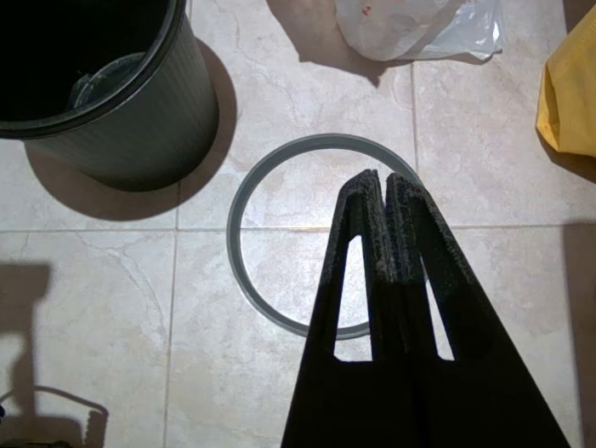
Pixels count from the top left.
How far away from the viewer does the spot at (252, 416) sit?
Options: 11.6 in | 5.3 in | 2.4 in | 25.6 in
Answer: 25.6 in
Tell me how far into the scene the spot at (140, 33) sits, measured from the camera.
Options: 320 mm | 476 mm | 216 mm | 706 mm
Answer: 706 mm
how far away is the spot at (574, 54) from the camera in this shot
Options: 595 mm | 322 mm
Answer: 595 mm
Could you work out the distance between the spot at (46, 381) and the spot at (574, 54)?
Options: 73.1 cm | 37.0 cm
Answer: 73.1 cm
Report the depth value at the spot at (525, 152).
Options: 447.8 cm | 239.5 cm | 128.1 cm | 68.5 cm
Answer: 68.5 cm
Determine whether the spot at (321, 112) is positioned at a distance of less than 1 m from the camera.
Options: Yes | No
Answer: Yes
